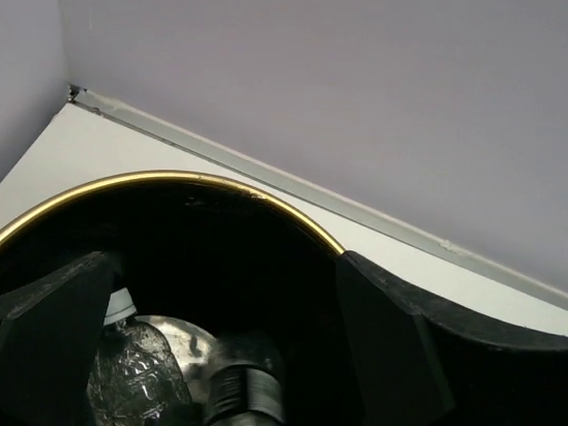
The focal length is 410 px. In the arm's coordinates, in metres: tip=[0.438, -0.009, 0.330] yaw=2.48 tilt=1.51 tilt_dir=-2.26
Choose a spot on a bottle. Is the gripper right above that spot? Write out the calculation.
Bottle: pixel (244, 419)
Where the gripper would land: (157, 385)
Gap right in the image ≈ 0.058 m
Gap up in the image ≈ -0.027 m
Image right, in the arm's axes = (cos(yaw), sin(yaw)) = (cos(2.48), sin(2.48)) = (-0.789, 0.614)
Image up, in the arm's axes = (-sin(yaw), cos(yaw)) = (-0.614, -0.789)
Move = gap right · image right + gap up · image up = 0.058 · (-0.789, 0.614) + (-0.027) · (-0.614, -0.789) = (-0.029, 0.057) m
New position = tip + move = (0.438, -0.009) + (-0.029, 0.057) = (0.409, 0.048) m
Distance to move = √((-0.029)² + 0.057²) = 0.064 m
Lined up (within 0.02 m)? 0.064 ≥ 0.02, so no
